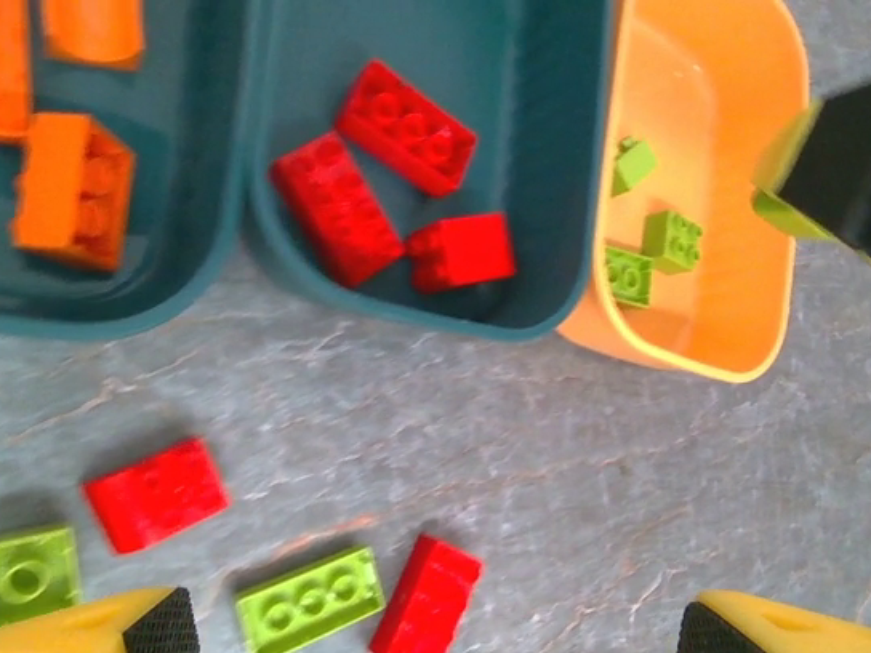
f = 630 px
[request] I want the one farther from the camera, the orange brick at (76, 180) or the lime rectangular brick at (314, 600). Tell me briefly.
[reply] My answer is the lime rectangular brick.
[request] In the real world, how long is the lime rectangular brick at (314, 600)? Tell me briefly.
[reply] I'd put the lime rectangular brick at (314, 600) at 0.065m.
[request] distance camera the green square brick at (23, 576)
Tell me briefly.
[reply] Approximately 0.223m.
